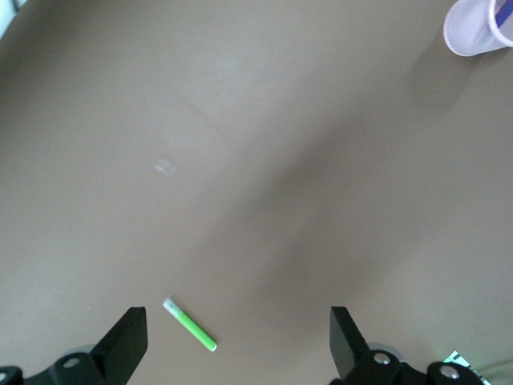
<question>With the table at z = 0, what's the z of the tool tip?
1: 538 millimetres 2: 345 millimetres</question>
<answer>2</answer>
